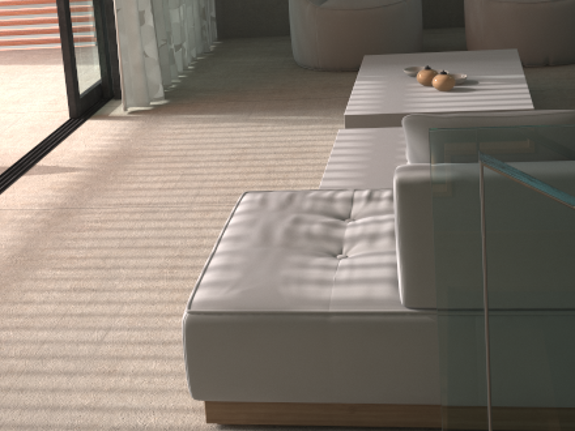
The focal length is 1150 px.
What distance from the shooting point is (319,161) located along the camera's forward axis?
579 cm

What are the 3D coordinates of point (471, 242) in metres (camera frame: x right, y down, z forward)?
(0.40, 0.06, 2.59)

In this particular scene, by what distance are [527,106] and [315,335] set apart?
2.74m

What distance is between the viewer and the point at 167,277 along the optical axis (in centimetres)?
445

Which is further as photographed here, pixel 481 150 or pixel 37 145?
pixel 37 145

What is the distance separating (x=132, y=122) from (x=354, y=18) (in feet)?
5.68

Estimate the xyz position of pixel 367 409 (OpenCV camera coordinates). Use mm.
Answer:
(218, 527, 3265)

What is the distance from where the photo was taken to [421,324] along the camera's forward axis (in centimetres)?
311

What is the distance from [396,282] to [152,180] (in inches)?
103

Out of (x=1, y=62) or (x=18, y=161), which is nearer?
(x=18, y=161)

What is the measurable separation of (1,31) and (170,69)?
2478 mm

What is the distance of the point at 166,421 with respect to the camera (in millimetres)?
3411

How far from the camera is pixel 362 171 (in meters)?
4.73

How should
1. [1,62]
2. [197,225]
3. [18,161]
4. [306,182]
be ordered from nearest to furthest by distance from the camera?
[197,225], [306,182], [18,161], [1,62]

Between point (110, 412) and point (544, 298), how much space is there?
145cm

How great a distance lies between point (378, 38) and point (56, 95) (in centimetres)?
220

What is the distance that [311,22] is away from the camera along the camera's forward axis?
7.70 m

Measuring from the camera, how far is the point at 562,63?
7.45 metres

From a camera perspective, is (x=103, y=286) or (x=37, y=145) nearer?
(x=103, y=286)

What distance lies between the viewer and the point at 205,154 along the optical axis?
19.8 ft

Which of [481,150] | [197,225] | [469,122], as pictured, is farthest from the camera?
[197,225]

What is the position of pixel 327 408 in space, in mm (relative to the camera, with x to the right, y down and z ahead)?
(108, 527, 3280)

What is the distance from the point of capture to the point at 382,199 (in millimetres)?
3901
